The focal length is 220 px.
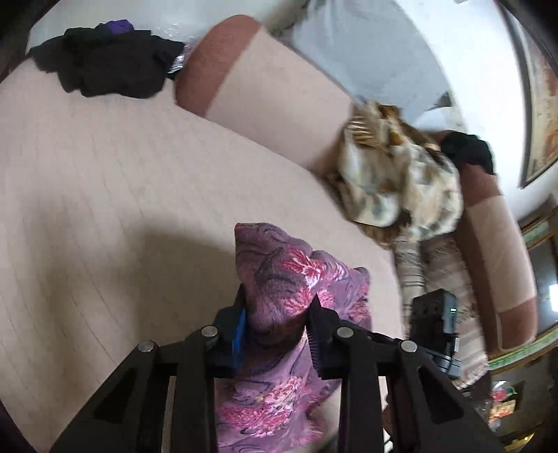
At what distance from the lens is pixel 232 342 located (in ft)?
0.234

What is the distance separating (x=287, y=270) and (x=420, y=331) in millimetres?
242

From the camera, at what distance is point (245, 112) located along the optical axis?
1.398ft

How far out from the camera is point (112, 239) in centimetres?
20.1

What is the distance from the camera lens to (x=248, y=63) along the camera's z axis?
34.9 centimetres

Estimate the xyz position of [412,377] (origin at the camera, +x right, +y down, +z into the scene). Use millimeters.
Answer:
(43, 46, 46)

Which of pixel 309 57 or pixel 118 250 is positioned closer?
pixel 118 250

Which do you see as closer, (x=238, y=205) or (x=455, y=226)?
(x=238, y=205)

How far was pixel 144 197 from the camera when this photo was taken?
0.251 m

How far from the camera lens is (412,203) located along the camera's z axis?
18.97 inches

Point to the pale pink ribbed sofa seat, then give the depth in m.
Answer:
[105, 174], 0.217 m

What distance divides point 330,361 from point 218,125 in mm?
483

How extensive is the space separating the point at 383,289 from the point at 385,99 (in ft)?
1.958

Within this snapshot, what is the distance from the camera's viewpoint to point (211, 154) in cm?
36.6

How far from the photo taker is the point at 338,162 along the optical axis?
525 millimetres

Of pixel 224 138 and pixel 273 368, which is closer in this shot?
pixel 273 368

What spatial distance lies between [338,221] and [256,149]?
0.274 metres

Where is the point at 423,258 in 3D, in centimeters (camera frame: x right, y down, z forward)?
(55.4, 9.3, 67.5)
